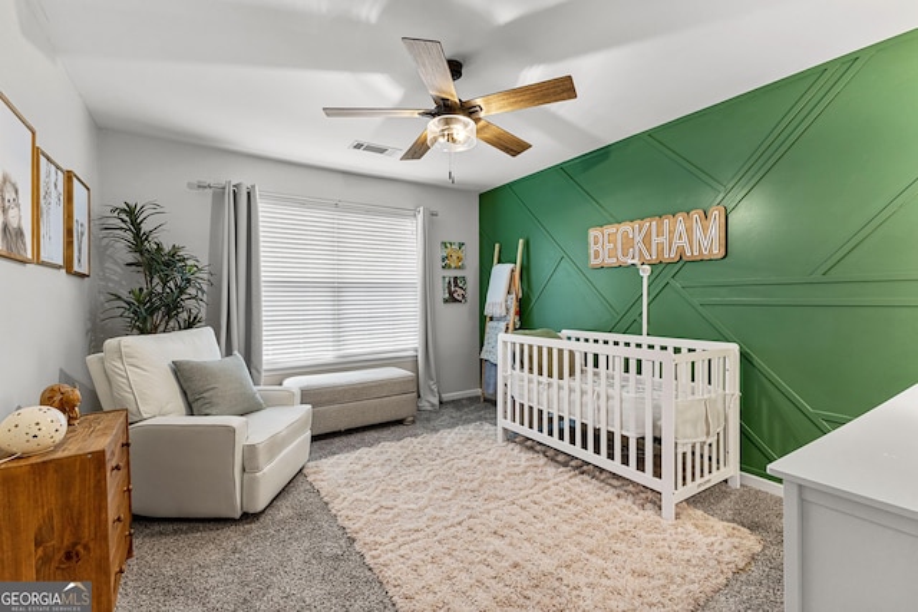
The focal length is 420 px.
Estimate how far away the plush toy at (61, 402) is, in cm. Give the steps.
Edge pixels: (39, 401), (81, 401)
Physical span ≈ 15.9 cm
Span in the image = 81 - 39 = 42 px
Depth = focal length · physical span / span in the image = 420 · 15.9 / 42 = 159.0 cm
